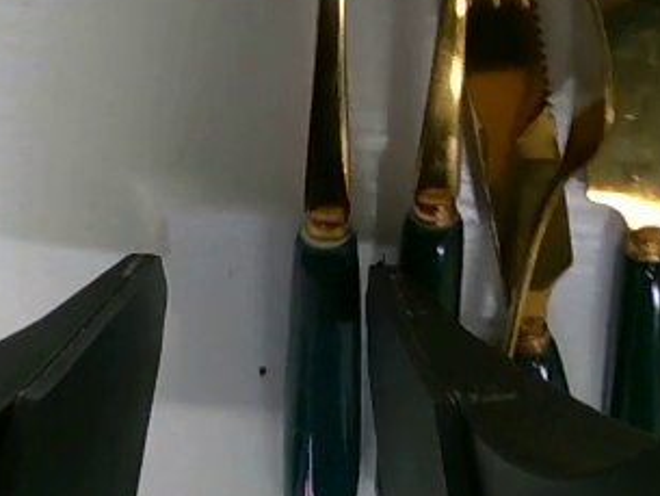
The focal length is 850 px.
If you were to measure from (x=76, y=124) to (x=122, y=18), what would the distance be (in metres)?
0.020

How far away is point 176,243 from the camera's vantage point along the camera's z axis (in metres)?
0.154

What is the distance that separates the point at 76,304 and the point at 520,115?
0.078m

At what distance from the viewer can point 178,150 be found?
0.470ft

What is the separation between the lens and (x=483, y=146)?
146mm

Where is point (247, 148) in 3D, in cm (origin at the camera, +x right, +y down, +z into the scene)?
(-1.4, -1.7, 14.5)

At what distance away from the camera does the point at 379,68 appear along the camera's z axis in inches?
5.48

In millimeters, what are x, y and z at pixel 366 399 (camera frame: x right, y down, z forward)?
(7, 30, 175)

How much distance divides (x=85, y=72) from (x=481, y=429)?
8.9cm

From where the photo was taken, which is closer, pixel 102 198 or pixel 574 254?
pixel 102 198

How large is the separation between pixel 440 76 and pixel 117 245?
0.064m

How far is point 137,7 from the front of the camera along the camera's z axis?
12.9cm

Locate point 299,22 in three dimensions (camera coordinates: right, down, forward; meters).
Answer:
(-0.005, -0.036, 0.134)

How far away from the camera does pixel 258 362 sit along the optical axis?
17.2 cm

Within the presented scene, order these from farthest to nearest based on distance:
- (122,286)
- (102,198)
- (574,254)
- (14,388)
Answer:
(574,254), (102,198), (122,286), (14,388)

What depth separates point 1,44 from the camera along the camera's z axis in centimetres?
12.9

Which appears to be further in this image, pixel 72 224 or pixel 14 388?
pixel 72 224

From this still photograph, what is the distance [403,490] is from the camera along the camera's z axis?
10.4 cm

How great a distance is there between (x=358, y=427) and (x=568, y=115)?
7.3cm

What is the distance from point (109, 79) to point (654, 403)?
12.5 cm

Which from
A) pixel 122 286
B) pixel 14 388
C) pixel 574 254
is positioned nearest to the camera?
pixel 14 388

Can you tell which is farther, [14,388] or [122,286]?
[122,286]

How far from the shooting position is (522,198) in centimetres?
15.2
